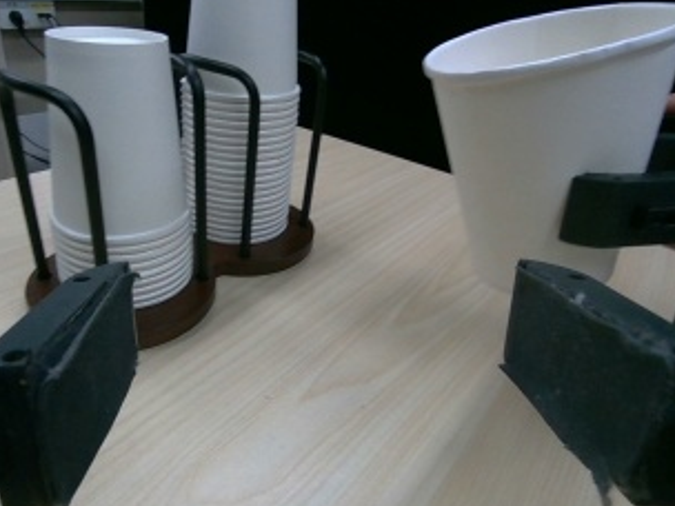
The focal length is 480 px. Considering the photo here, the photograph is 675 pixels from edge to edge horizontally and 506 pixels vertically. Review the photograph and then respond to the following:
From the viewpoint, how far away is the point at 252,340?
26.1cm

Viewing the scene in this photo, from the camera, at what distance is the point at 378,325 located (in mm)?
291

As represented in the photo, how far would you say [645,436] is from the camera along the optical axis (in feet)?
0.220

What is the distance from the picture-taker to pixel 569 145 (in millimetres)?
157

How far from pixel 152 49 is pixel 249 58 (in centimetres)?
7.3

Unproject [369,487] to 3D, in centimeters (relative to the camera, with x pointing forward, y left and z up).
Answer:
(19.8, -1.3, -9.5)

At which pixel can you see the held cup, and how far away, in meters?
(547,140), 0.157 meters

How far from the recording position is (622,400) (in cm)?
7.1

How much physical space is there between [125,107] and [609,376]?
204 millimetres

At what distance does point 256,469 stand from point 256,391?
1.65 inches

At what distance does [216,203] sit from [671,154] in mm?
237

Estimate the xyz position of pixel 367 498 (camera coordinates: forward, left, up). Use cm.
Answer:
(19.4, -1.1, -9.8)

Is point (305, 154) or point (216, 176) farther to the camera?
point (305, 154)

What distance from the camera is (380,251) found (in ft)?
1.206

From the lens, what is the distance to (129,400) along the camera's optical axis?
213 mm

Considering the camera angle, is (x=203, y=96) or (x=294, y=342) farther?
(x=294, y=342)

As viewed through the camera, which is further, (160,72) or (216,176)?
(216,176)

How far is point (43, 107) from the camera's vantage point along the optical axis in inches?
60.26
